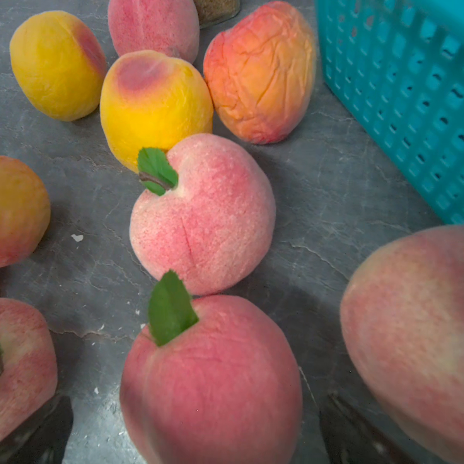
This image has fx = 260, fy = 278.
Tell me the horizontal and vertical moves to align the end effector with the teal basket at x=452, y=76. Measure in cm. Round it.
right 9 centimeters; up 9 centimeters

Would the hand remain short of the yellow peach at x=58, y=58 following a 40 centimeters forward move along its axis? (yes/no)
no

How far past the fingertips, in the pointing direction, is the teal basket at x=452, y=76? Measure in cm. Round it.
5 centimeters

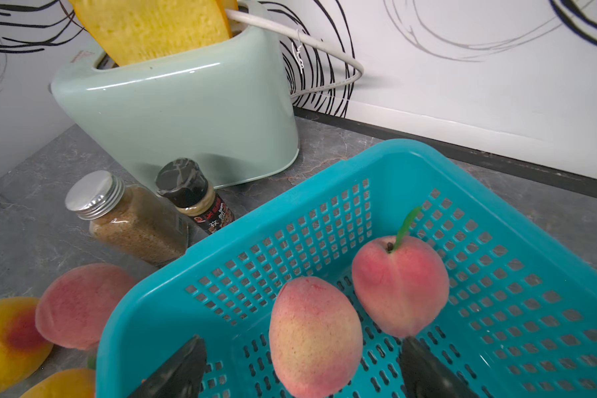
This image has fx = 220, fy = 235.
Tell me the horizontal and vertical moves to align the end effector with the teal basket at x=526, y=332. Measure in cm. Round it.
right 15 centimeters; down 6 centimeters

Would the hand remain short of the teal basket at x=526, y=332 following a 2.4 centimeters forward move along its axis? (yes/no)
yes

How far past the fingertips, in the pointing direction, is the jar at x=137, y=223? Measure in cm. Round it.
12 centimeters

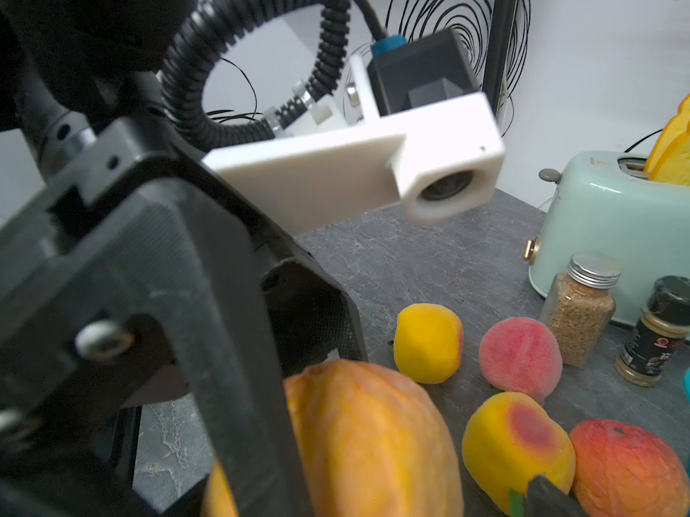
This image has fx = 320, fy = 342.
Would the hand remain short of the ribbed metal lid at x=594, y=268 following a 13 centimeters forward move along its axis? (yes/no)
yes

